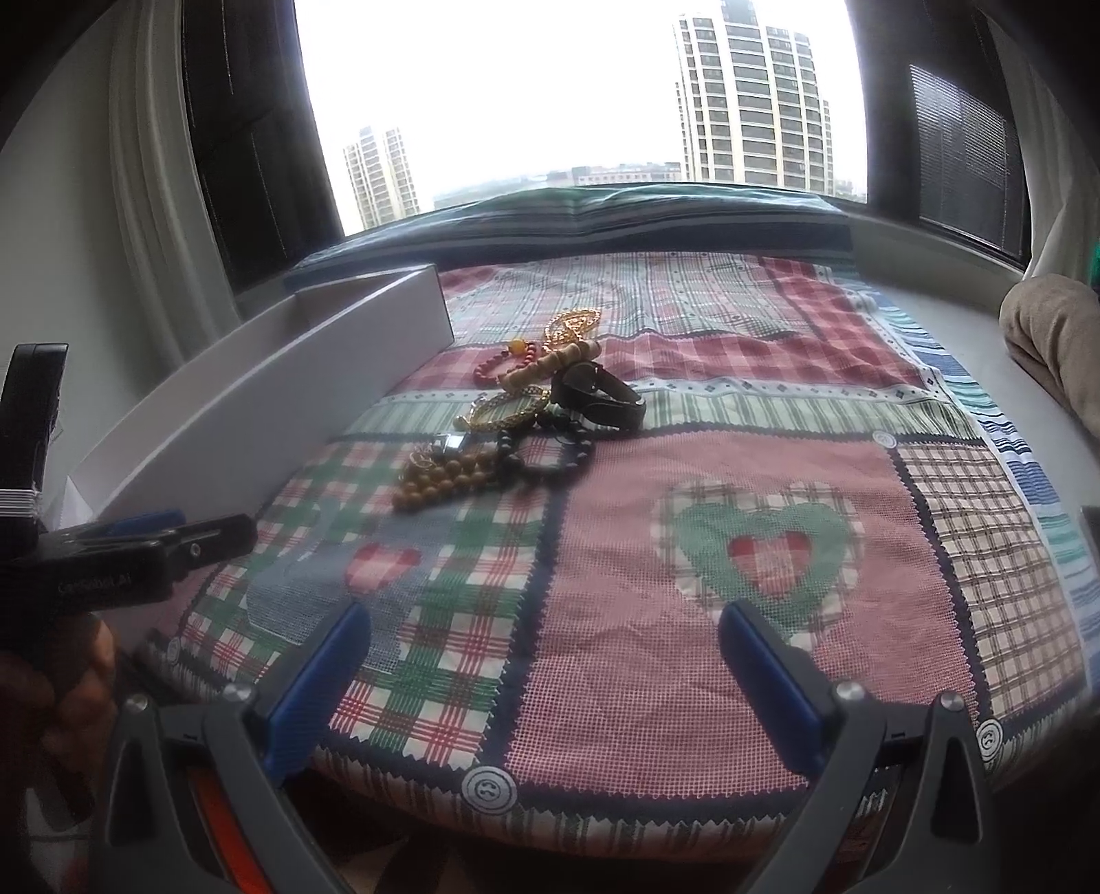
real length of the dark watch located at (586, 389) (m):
0.071
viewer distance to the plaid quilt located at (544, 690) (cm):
16.5
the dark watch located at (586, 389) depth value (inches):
12.4
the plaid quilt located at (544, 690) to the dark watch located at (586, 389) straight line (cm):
22.0
